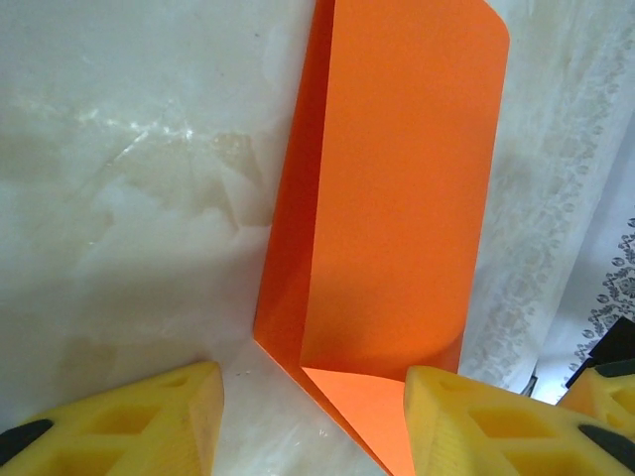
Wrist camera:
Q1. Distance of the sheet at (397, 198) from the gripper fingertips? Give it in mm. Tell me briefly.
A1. 51mm away.

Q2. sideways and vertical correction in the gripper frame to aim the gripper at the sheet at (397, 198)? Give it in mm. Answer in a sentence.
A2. Go 22mm right and 37mm up.

